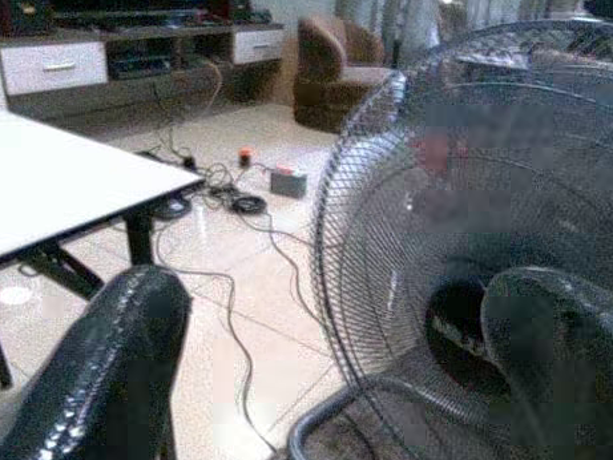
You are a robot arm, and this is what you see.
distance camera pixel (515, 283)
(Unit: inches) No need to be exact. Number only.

4

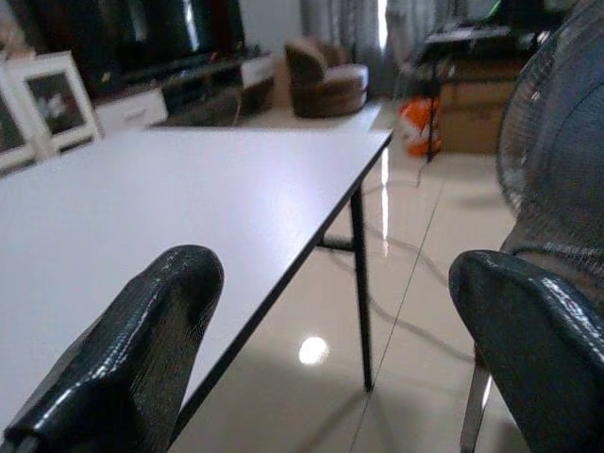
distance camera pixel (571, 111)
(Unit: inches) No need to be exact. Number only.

20

